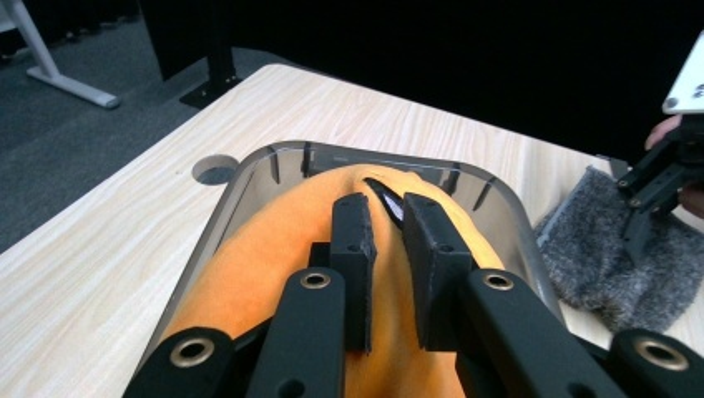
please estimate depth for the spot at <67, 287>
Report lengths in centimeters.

27.8

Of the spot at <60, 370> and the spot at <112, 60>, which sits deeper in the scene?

spot at <112, 60>

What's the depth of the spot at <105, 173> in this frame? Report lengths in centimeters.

128.5

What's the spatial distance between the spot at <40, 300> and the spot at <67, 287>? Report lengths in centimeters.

1.7

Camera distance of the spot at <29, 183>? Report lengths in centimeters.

122.3

